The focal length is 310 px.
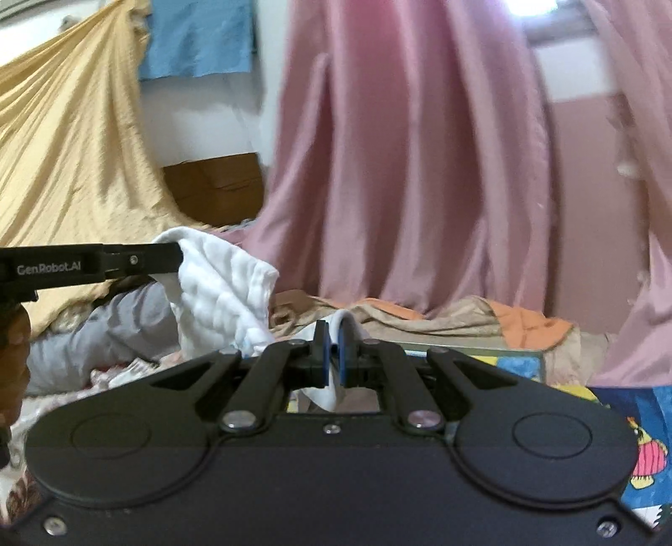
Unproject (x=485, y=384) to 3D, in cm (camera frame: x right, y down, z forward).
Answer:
(3.8, 2.9, 7.4)

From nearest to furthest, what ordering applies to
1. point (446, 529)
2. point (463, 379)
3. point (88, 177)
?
point (446, 529) → point (463, 379) → point (88, 177)

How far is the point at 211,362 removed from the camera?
0.083 meters

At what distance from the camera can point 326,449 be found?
5.1 cm

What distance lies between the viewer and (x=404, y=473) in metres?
0.046

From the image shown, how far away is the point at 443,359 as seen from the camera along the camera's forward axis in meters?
0.086

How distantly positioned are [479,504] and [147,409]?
68mm

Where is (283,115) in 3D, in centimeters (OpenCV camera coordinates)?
(-12.5, -35.2, 61.6)

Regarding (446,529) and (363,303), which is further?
(363,303)

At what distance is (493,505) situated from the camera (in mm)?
37

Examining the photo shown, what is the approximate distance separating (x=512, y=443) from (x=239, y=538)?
0.166 feet

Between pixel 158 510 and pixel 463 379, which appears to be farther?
pixel 463 379

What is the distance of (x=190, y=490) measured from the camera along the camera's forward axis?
0.130 ft

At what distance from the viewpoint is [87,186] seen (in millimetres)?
876

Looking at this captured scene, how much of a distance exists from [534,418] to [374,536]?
0.042m

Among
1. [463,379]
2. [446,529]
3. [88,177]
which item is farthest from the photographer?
[88,177]

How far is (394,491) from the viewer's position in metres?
0.042

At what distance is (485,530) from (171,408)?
0.065m

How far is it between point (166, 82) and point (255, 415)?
211.6 centimetres

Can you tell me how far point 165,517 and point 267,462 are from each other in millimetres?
21

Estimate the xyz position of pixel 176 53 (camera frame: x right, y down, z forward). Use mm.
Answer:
(-1011, -1369, 1372)

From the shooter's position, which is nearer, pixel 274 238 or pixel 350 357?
pixel 350 357

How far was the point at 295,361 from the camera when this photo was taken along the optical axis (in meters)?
0.095
